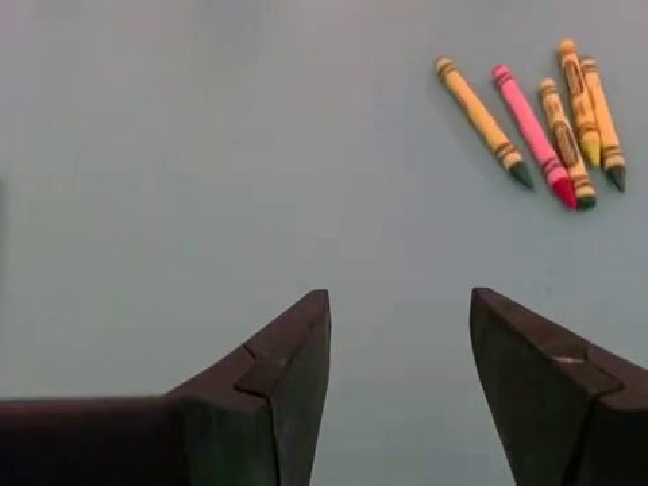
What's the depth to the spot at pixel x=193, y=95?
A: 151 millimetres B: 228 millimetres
B
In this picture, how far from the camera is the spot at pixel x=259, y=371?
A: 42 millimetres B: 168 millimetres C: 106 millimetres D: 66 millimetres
D
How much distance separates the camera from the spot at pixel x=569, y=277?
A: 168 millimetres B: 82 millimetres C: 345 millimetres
A
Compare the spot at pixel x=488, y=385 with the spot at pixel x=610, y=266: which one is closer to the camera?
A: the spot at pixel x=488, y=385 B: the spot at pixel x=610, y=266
A
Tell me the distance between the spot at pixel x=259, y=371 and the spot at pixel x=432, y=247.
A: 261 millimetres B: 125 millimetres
B
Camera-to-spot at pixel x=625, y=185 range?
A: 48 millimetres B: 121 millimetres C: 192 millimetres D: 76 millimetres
C
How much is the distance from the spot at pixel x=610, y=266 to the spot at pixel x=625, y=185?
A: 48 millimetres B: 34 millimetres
A
